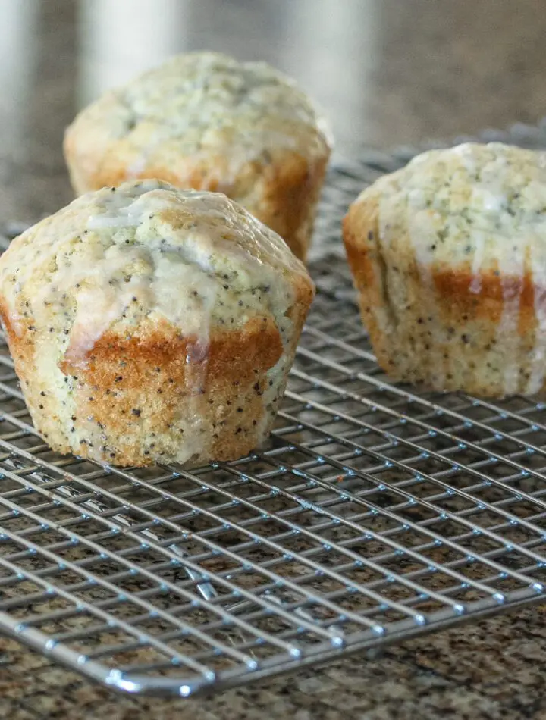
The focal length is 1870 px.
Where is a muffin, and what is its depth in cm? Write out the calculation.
Location: (210, 139)
Edges: (78, 116), (326, 159)
Size in pixels = sqrt((326 - 78)^2 + (159 - 116)^2) = 252 px
True size ≈ 7.1 cm
Distance = focal length * true size / size in pixels = 1870 * 7.1 / 252 = 52.7 cm
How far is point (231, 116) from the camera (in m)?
0.52
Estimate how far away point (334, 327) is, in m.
0.52
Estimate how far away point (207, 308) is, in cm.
42.7
